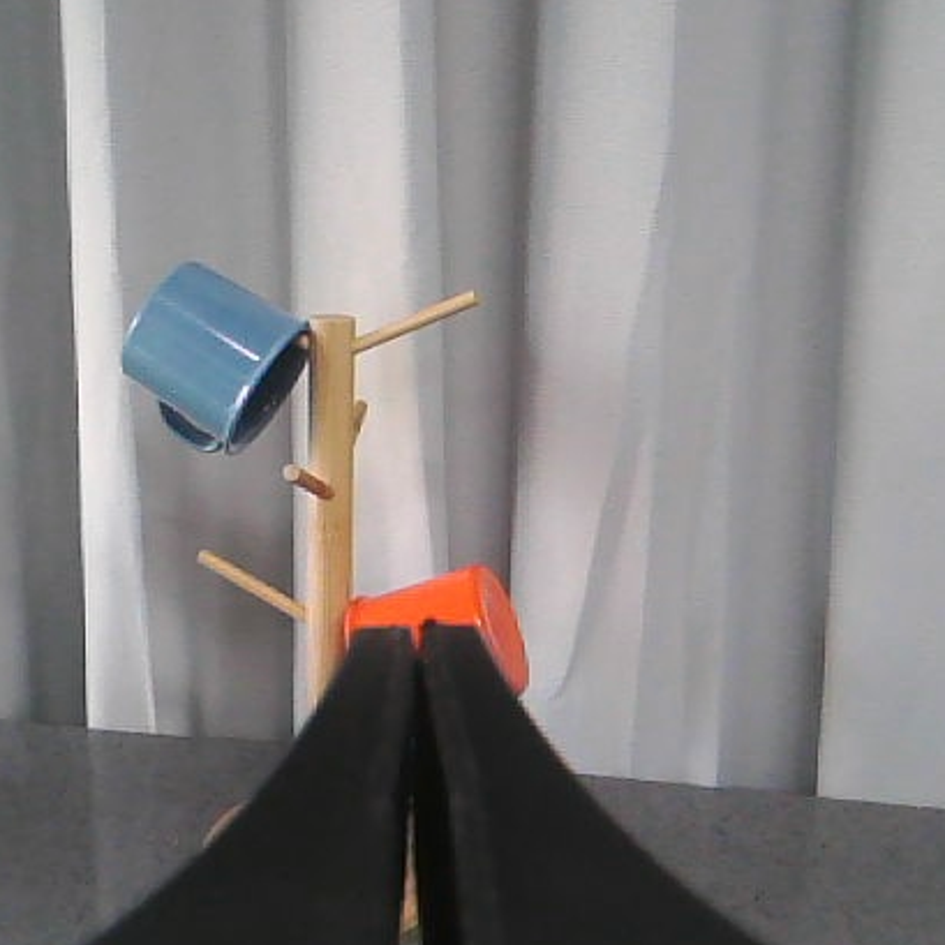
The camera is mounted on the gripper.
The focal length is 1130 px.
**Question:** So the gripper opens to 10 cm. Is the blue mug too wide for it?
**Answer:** nope

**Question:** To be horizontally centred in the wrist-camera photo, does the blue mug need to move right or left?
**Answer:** right

